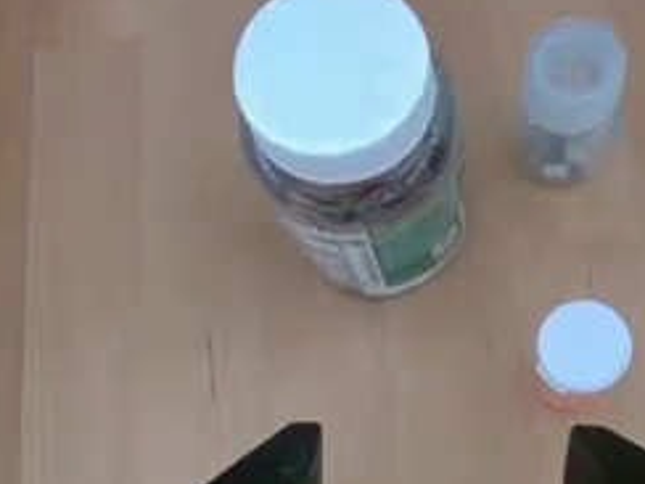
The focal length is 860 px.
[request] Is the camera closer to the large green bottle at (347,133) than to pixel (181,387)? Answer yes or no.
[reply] yes
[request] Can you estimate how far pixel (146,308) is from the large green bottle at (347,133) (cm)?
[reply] 14.7
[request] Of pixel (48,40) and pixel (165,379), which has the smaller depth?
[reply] pixel (165,379)
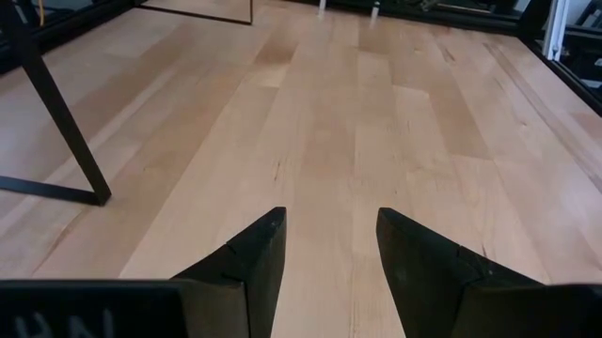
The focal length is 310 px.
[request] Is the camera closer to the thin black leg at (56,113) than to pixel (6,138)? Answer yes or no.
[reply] yes
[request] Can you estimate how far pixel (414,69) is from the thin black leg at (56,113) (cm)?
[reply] 42.2
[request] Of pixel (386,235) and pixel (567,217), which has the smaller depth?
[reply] pixel (386,235)
